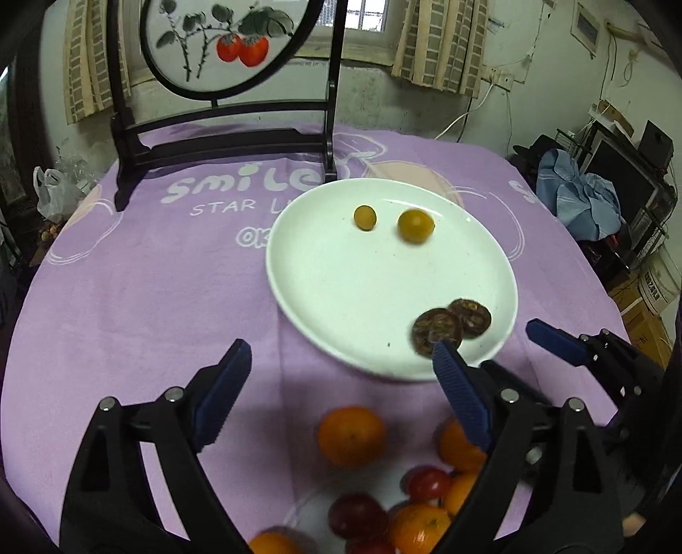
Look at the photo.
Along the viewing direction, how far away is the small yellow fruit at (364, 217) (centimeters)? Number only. 28.5
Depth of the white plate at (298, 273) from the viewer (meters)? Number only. 0.239
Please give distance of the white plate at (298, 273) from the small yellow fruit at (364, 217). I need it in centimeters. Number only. 10.0
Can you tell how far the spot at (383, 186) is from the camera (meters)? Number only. 0.321
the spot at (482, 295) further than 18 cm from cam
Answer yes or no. yes
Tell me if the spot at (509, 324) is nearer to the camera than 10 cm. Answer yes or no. no
